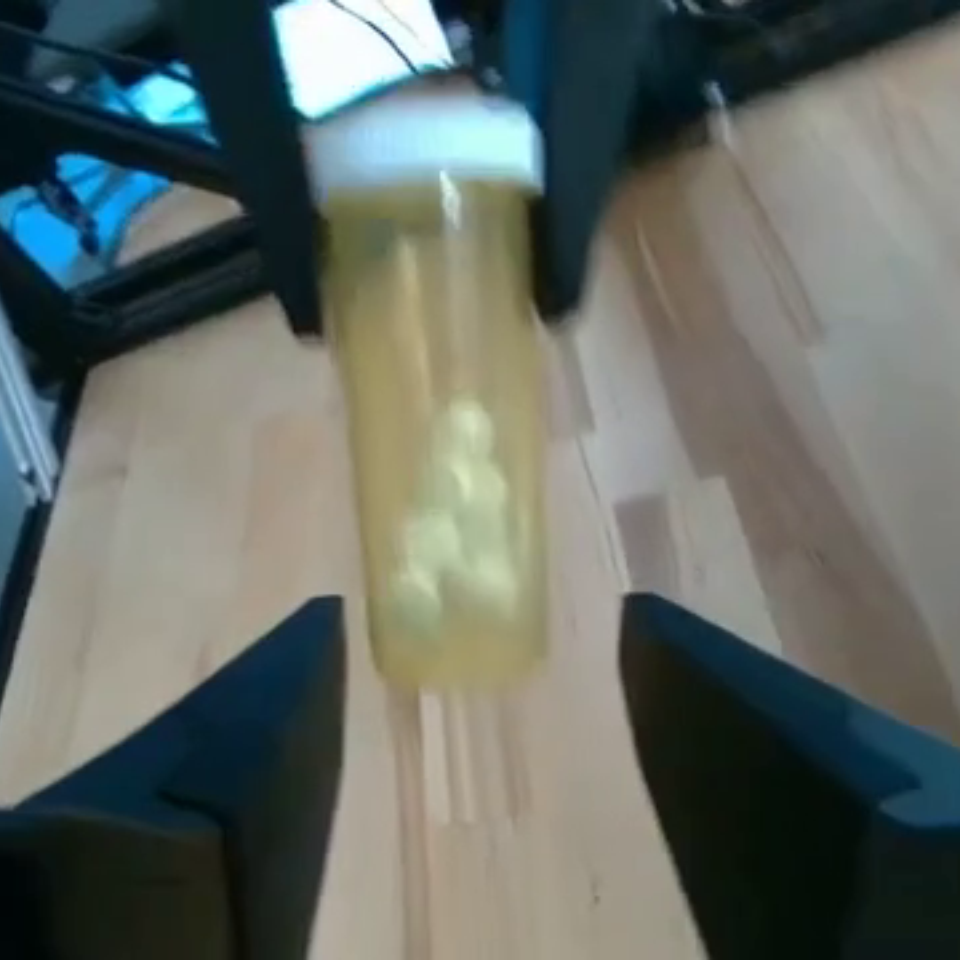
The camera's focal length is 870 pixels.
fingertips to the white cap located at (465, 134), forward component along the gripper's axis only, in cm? About 2.5cm, forward only.
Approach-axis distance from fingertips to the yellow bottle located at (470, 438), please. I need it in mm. Around 25mm forward.
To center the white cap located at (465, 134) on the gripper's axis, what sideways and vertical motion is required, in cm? Move 0.4cm left and 5.8cm up.
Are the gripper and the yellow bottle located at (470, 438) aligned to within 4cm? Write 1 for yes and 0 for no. 1
